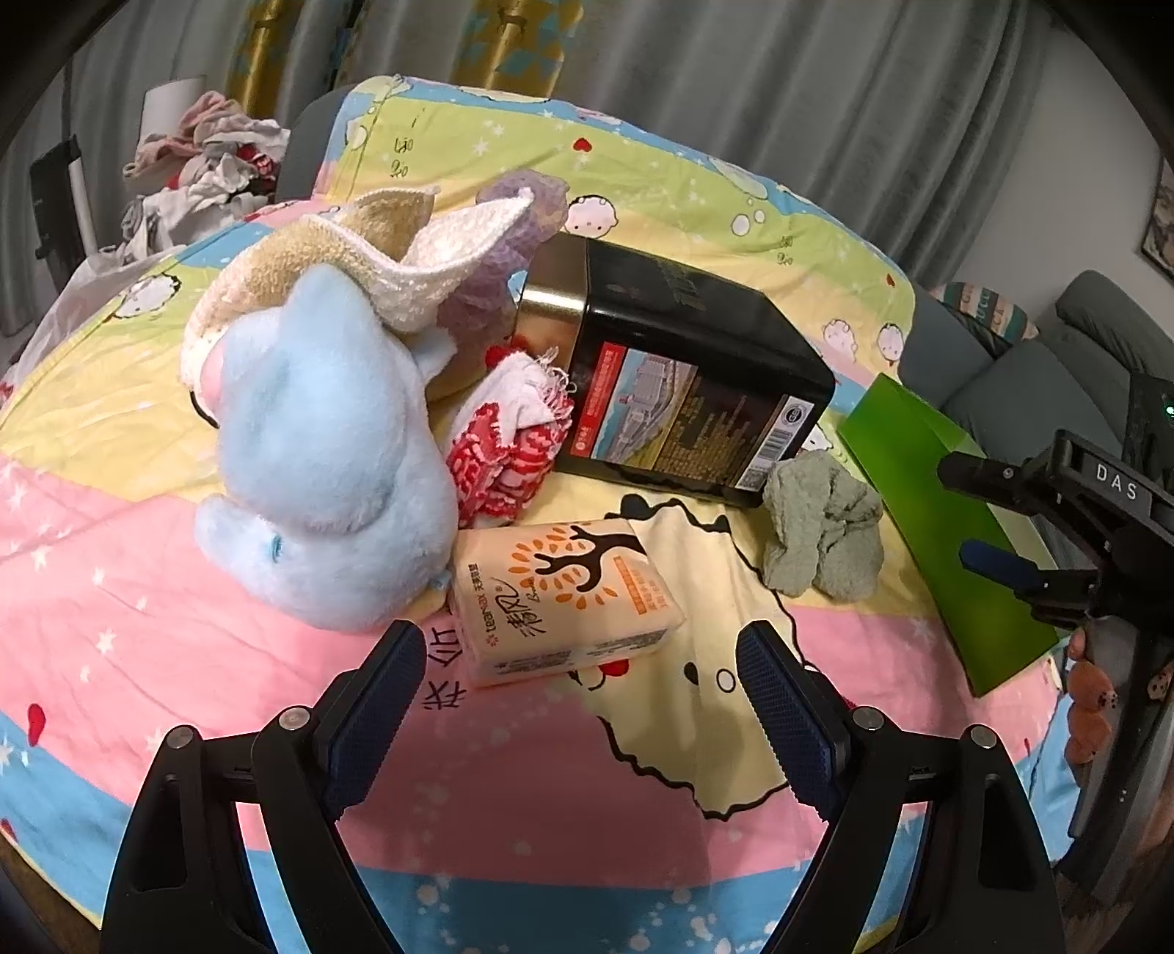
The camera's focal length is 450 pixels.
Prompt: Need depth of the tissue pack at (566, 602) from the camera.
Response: 138 mm.

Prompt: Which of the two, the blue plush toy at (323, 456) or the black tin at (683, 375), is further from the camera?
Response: The black tin.

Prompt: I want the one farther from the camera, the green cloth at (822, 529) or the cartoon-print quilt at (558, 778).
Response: The green cloth.

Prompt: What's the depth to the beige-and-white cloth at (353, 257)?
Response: 98 mm.

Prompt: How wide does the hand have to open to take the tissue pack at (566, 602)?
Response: 52 mm.

